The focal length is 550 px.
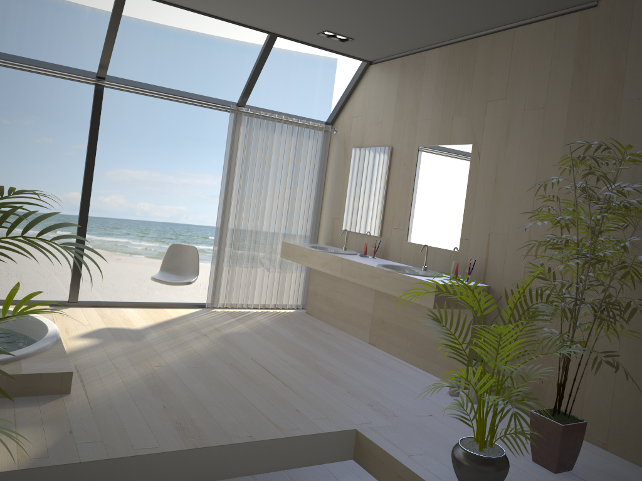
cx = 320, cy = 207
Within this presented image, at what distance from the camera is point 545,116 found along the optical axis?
12.6ft

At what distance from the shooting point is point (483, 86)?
439 centimetres

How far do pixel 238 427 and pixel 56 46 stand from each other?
45.3 feet

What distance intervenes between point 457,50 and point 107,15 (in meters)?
12.5

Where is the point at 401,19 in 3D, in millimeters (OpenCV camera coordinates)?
(639, -1489, 4402)

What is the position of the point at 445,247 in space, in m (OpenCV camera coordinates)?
(1.02, 0.33, 4.57)

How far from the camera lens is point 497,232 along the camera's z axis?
411cm

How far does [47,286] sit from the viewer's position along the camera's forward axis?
14337mm

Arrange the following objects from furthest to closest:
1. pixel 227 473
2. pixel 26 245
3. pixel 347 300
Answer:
pixel 26 245
pixel 347 300
pixel 227 473

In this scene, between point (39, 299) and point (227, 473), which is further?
point (39, 299)

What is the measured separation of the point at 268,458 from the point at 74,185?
43.7 ft

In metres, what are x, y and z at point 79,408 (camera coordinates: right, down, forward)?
(-1.27, 1.06, 2.92)

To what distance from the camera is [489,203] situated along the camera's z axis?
13.8 ft

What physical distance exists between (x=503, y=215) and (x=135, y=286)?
13057 mm

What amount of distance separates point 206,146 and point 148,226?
2.74m

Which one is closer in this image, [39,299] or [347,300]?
[347,300]

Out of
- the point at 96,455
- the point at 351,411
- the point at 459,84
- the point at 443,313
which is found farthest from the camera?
the point at 459,84

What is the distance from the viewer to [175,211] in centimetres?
1549

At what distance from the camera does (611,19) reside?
11.5 ft

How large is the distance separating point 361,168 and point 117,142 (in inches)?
432

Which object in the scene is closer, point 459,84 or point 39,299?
point 459,84

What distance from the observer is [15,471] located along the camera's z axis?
2.24 metres

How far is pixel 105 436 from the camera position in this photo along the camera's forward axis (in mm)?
2633
